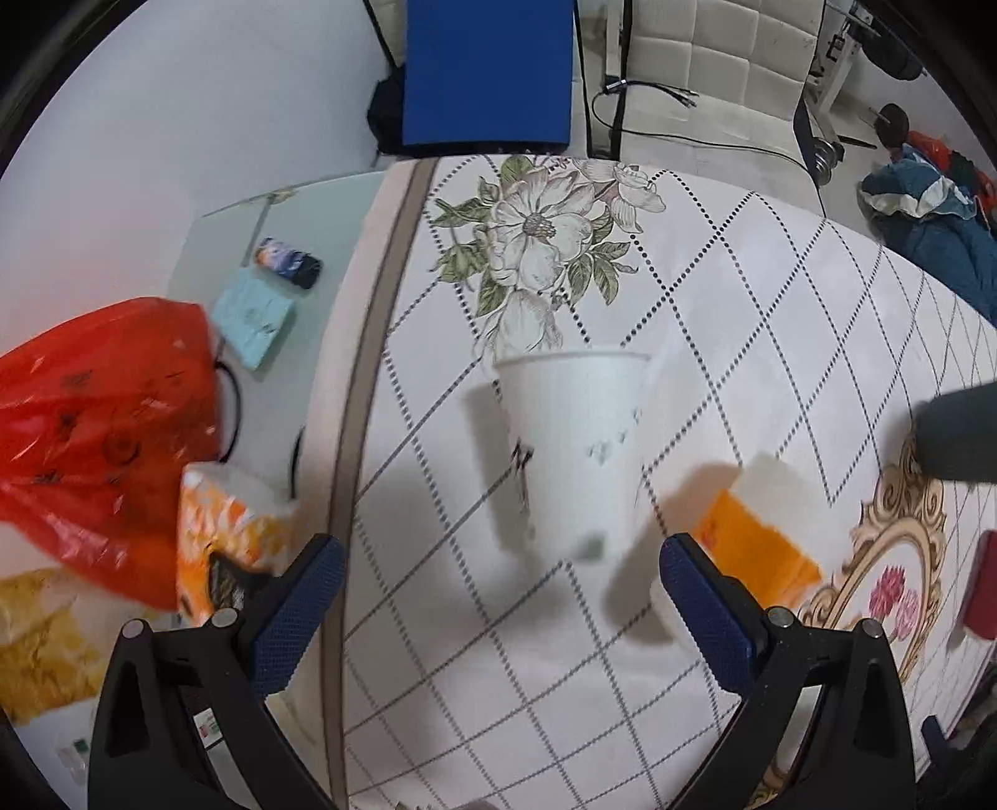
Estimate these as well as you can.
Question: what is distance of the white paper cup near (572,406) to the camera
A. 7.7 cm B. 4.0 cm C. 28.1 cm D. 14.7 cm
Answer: D

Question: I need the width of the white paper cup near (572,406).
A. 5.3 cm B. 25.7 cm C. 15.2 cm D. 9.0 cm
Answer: A

